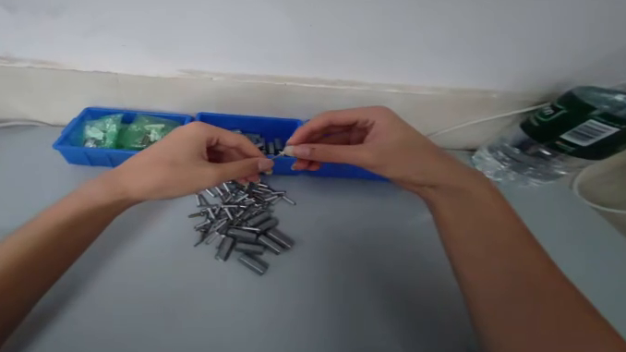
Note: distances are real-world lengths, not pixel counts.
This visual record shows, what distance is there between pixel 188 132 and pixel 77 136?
20.5 cm

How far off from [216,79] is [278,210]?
0.216m

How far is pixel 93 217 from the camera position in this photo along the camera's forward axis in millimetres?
178

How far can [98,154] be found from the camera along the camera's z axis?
11.41 inches

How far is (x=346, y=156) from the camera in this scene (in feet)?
0.825

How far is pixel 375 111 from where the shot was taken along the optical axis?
0.257m

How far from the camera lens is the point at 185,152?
8.01 inches

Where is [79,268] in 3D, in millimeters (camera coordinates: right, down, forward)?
(-211, 116, 246)

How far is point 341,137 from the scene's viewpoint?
0.294 meters

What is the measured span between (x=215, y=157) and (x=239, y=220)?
0.101m

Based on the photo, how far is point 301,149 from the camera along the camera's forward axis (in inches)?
10.07

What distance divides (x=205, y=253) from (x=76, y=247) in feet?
0.413

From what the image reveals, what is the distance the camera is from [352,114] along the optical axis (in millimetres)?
256

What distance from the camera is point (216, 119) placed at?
365mm

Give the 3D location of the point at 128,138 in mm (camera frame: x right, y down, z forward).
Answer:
(-218, -54, 304)

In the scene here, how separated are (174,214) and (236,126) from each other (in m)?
0.170

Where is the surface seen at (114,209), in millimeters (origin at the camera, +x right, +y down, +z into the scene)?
(-137, 34, 186)
